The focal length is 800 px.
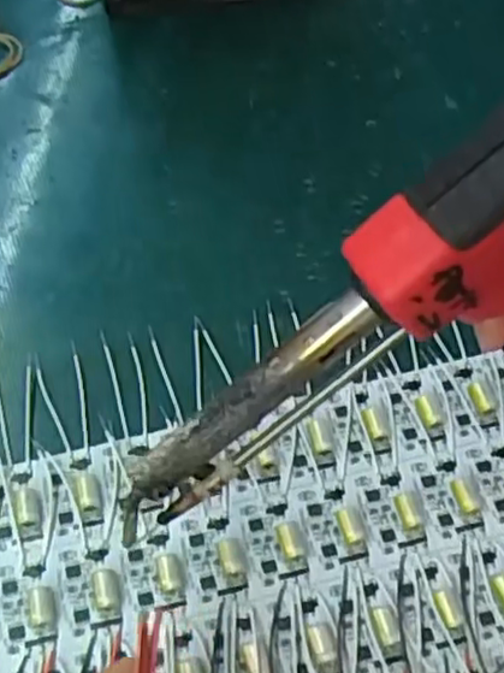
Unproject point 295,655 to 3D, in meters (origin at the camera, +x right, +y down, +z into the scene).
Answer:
(0.014, 0.107, 0.275)

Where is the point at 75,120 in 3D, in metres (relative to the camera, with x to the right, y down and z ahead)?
(-0.087, -0.106, 0.382)

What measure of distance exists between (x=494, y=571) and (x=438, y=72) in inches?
9.96

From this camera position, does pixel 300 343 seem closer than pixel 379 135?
Yes

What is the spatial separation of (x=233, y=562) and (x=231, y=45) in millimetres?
268

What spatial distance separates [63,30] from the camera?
1.332ft

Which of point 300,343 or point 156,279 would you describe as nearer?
point 300,343

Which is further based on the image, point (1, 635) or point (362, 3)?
point (362, 3)

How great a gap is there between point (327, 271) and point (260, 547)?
0.411 feet

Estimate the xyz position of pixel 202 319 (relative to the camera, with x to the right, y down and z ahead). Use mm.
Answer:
(-21, -7, 333)

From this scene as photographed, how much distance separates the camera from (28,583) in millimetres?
279

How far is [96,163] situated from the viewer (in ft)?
1.218

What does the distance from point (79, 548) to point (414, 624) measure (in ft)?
0.392

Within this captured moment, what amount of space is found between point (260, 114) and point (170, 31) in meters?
0.068

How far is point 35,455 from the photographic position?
30.1cm

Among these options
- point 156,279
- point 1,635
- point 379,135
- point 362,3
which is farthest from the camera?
point 362,3

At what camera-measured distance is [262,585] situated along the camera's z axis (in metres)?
0.285

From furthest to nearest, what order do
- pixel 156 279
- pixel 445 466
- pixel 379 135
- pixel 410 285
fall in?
pixel 379 135 → pixel 156 279 → pixel 445 466 → pixel 410 285

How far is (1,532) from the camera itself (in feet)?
0.942

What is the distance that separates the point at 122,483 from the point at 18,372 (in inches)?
2.49

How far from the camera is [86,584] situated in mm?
281

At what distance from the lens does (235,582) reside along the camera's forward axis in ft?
0.936

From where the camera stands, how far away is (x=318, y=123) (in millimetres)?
394
